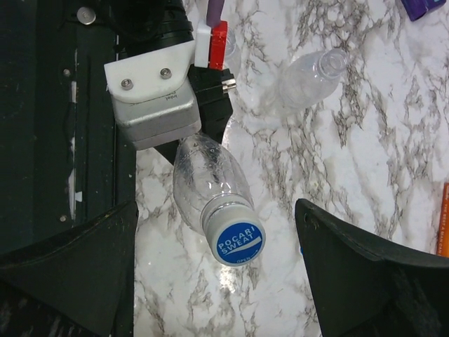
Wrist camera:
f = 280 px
**Question:** If the lens is focused on the cap at (234, 232), should I tell the photographer to turn the focus nearer or farther to sharpen the bottle at (311, 78)?
**Answer:** farther

**Question:** Numbering them 1 and 2 from the left in this photo, which gets number 1, the bottle at (311, 78) or the cap at (234, 232)?
**Answer:** the cap

**Question:** Nudging the bottle at (311, 78) sideways with fingers on its left side in the camera's view: toward the gripper or away from the gripper?
**Answer:** away from the gripper

**Question:** Which statement about distance from the camera is false: the bottle at (311, 78) is nearer or the cap at (234, 232) is nearer?
**Answer:** the bottle is nearer

**Question:** If paint floods the photo upward from the bottom, does the cap at (234, 232) stay clear of it longer than the bottle at (311, 78)?
**Answer:** no

